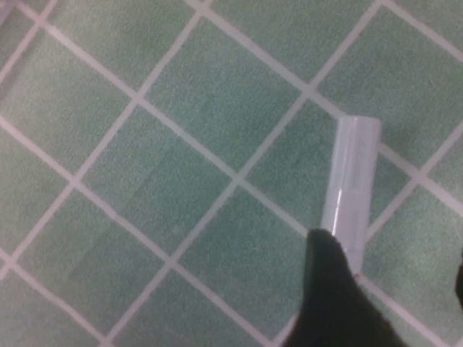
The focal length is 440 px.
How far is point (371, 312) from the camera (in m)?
0.076
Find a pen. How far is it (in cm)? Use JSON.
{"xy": [353, 173], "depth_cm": 15.1}
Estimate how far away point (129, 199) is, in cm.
16.8
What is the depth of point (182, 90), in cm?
16.5
